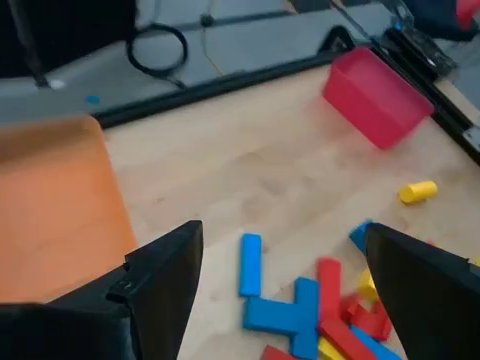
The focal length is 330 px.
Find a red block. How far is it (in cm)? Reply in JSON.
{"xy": [329, 268], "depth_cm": 42.3}
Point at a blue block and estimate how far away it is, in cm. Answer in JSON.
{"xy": [252, 240], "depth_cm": 40.9}
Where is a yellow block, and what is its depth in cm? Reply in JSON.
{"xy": [325, 345], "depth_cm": 37.0}
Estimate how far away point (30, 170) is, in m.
0.376
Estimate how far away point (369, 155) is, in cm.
57.7
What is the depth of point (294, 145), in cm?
53.2
